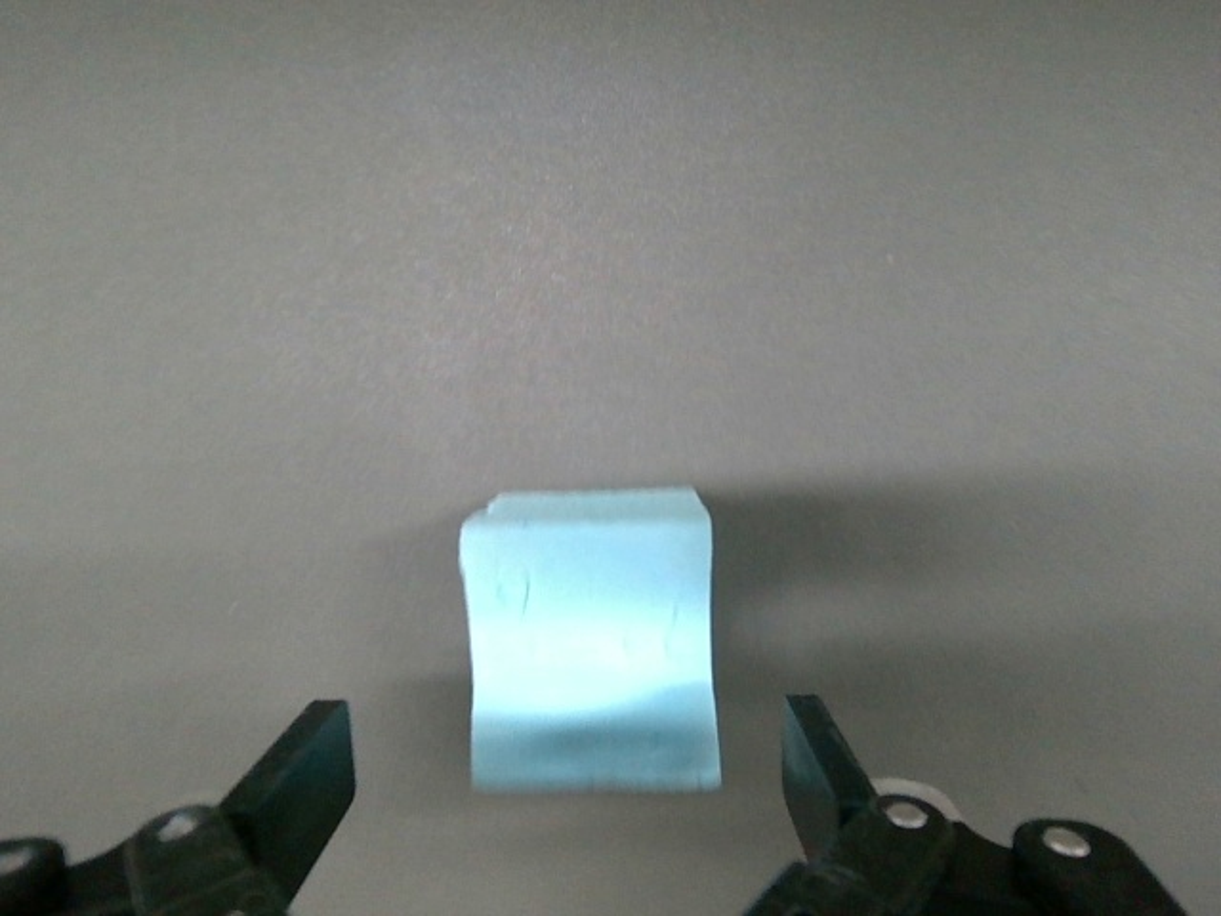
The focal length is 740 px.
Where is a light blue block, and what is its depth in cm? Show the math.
Position in the image: (586, 582)
Opposite edges: (471, 646), (709, 637)
Span in pixels = √((709 − 471)² + (646 − 637)²) = 238 px
Actual span ≈ 5.5 cm
Distance from the camera = focal length × actual span ÷ span in pixels = 740 × 5.5 ÷ 238 = 17.1 cm
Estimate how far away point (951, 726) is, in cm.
22.4
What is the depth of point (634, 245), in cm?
21.6
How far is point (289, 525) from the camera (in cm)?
22.7
